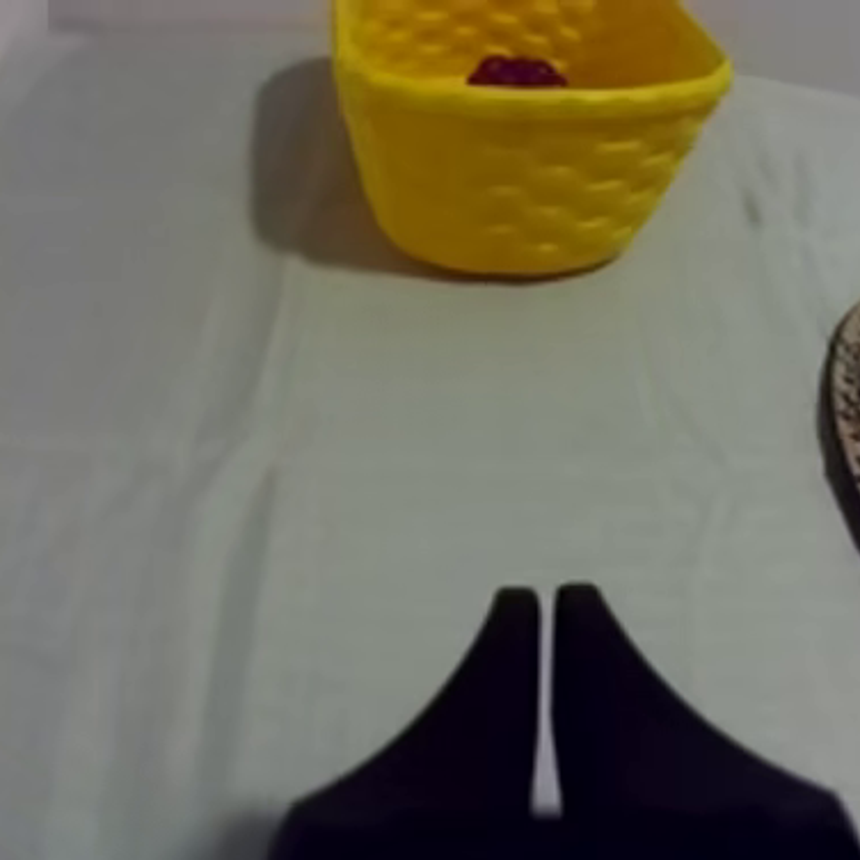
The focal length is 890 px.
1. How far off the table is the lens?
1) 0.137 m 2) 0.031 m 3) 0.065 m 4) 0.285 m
4) 0.285 m
